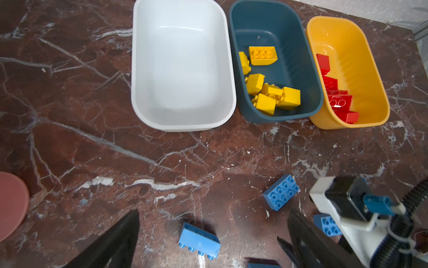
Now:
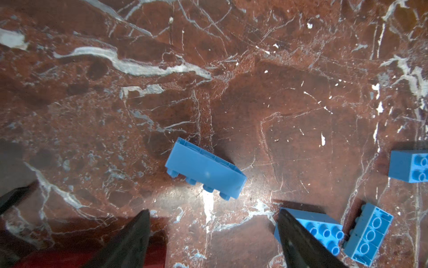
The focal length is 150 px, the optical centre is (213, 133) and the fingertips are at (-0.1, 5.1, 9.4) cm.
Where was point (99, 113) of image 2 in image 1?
[143, 213]
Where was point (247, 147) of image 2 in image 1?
[222, 223]
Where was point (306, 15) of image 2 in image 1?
[246, 148]
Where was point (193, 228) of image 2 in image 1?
out of view
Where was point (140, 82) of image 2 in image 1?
[164, 193]
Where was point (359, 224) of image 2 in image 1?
out of view
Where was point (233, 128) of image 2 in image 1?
[214, 212]
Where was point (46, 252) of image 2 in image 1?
out of view
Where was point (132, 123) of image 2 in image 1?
[159, 216]
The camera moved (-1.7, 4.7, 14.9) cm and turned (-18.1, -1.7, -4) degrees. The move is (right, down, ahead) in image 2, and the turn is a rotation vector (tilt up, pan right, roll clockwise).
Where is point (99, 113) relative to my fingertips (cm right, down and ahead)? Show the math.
In image 1: (143, 213)
Lens distortion: small
With the camera's turn undone = (143, 213) rotated by (18.1, 1.7, 4) degrees = (152, 155)
Parallax in x = 152 - 99 = 53 px
Pixels from centre = 152 - 213 = -61 px
Depth = (focal length · move right - pixels from centre · move ahead) / parallax = (150 · (-1.7) - (-61) · 14.9) / 53 = (-255 - (-908.9)) / 53 = 653.9 / 53 = 12.3 cm
Right of the camera = (x - centre x) · depth / focal length = (99 - 213) · 12.3 / 150 = -9.3 cm
Down from the camera = (y - centre y) · depth / focal length = (113 - 133) · 12.3 / 150 = -1.6 cm
Offset = (right, down, depth) - fingertips = (-9.3, -1.6, 12.3) - (-0.1, 5.1, 9.4) = (-9.2, -6.7, 2.9) cm
Between the fingers? no
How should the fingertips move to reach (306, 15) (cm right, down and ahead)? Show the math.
In image 1: (246, 148)
Lens distortion: small, but non-square pixels can throw off triangulation
Depth by eye ≈ 15.2 cm
Right of the camera ≈ 9.5 cm
Down from the camera ≈ -11.1 cm
Offset = (right, down, depth) - fingertips = (9.5, -11.1, 15.2) - (-0.1, 5.1, 9.4) = (9.6, -16.2, 5.8) cm
Between the fingers? no
